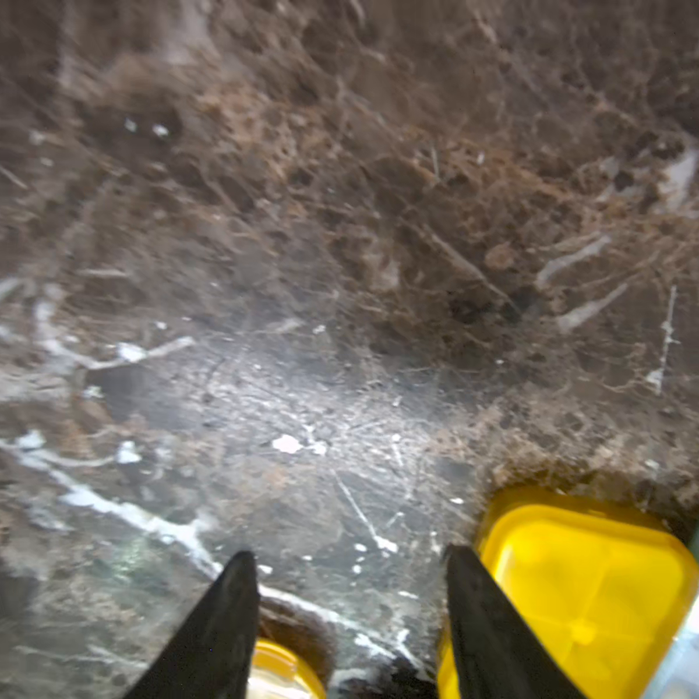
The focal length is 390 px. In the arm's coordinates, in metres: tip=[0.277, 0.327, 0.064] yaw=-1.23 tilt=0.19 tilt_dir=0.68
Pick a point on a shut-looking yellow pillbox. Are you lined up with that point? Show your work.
Shut-looking yellow pillbox: pixel (581, 581)
Going straight down, the gripper lands at: (364, 450)
Error right in the image ≈ 0.075 m
Error up in the image ≈ -0.032 m
Image right, in the arm's axes = (cos(yaw), sin(yaw)) = (cos(-1.23), sin(-1.23)) = (0.334, -0.942)
Image up, in the arm's axes = (-sin(yaw), cos(yaw)) = (0.942, 0.334)
Move = error right × image right + error up × image up = 0.075 × (0.334, -0.942) + (-0.032) × (0.942, 0.334) = (-0.005, -0.081) m
New position = tip + move = (0.277, 0.327) + (-0.005, -0.081) = (0.272, 0.246) m
Length of the move = √((-0.005)² + (-0.081)²) = 0.081 m
Lined up (within 0.02 m)? 0.081 ≥ 0.02, so no
